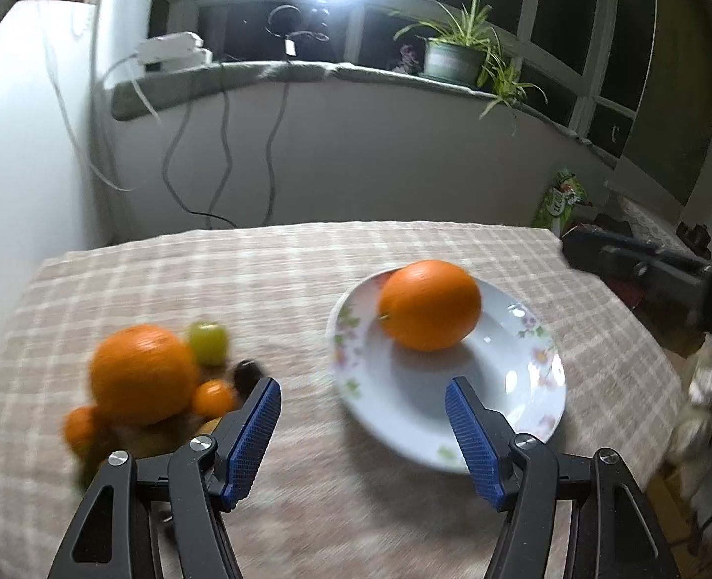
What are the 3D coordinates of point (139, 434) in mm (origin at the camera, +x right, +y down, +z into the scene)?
(-128, 83, 131)

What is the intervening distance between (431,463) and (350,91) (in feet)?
1.951

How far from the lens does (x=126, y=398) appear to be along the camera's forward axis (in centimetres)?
11.9

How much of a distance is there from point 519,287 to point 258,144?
497 millimetres

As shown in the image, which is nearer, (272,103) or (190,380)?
(190,380)

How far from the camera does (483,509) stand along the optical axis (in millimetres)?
138

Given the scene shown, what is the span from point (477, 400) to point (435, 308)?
9.9 centimetres

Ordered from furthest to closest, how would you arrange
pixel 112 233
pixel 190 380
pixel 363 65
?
pixel 363 65, pixel 112 233, pixel 190 380

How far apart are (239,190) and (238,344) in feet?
1.443

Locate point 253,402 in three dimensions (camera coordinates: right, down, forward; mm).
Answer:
(-35, 38, 95)

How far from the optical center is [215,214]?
562mm

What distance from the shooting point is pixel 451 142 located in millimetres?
624

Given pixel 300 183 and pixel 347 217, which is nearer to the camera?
pixel 300 183

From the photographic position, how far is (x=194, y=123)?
1.419 ft

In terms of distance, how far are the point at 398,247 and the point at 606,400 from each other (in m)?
0.282

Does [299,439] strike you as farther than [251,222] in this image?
No

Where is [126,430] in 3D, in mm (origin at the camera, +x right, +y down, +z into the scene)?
(-137, 81, 128)

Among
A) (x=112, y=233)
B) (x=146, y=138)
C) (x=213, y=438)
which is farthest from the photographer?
(x=112, y=233)

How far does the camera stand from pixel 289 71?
438mm

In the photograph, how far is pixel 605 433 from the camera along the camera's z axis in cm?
17.7

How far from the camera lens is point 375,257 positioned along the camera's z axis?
1.059 feet

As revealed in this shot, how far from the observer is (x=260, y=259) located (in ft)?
0.974

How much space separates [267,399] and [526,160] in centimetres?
88.8
